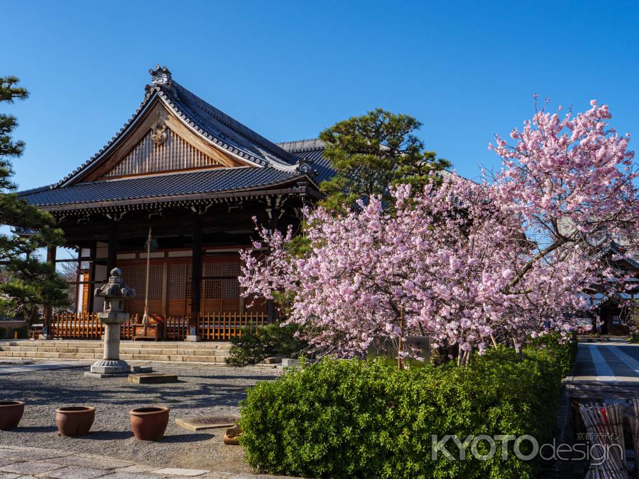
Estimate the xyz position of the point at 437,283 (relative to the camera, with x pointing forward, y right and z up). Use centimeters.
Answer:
(628, 138, -52)

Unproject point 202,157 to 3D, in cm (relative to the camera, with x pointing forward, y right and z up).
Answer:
(2108, -459, 323)

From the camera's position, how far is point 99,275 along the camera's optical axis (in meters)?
23.7

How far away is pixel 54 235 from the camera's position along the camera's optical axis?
12070 millimetres

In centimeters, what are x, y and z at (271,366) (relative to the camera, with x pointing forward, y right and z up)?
(1507, -136, -359)

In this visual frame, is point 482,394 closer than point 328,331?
Yes

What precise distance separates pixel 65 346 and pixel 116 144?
863 cm

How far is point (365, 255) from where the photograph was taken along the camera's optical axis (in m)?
6.81

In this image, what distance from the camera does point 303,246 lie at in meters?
11.2

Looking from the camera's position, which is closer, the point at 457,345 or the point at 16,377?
the point at 457,345

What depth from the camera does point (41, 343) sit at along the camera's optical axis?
1870 centimetres

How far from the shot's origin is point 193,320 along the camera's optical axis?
17.9 meters

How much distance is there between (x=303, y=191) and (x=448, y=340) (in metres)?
9.23

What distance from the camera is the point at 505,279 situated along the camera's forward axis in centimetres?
617

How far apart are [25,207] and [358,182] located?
7807mm

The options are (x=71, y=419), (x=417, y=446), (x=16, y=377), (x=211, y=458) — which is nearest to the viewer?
(x=417, y=446)

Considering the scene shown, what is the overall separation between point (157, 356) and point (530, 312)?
1248cm

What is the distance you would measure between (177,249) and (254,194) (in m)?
6.78

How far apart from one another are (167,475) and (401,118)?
11.4 metres

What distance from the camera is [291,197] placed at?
664 inches

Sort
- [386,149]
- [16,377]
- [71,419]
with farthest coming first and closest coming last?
[386,149] → [16,377] → [71,419]

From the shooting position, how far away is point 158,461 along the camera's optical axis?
6.07 m

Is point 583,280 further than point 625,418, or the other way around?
point 583,280
